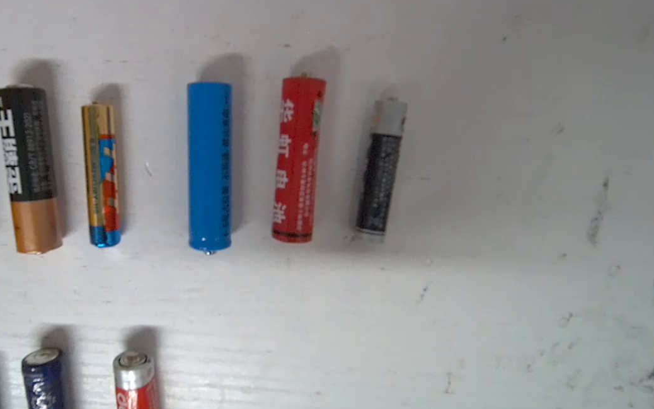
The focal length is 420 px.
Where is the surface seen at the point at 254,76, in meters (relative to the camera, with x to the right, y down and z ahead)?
(-0.024, -0.038, 0.135)

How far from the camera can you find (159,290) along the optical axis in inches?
5.39

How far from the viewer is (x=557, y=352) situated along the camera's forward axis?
0.566 feet

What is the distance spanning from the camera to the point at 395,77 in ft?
0.478

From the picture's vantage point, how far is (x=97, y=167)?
4.67 inches

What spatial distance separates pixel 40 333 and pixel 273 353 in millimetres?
83

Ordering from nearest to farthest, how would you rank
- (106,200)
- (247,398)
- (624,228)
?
(106,200)
(247,398)
(624,228)

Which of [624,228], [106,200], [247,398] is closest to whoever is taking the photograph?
[106,200]

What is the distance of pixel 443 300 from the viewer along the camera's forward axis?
16.0 centimetres

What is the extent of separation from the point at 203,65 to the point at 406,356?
0.383 ft

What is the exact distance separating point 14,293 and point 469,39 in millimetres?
170

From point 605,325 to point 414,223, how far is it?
0.077 meters

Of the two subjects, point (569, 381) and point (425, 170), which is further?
point (569, 381)

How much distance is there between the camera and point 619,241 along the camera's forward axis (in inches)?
6.73

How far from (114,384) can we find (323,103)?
11.7 cm

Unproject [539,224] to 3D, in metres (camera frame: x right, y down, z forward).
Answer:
(0.068, 0.006, 0.164)

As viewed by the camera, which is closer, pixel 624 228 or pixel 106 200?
pixel 106 200

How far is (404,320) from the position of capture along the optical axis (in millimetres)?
158

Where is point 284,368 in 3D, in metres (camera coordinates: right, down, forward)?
(-0.016, 0.055, 0.151)

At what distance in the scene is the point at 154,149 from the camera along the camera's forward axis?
13.0 centimetres

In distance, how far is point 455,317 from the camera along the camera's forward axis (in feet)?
0.532

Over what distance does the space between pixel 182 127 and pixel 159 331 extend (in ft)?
0.219

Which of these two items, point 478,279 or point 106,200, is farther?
point 478,279
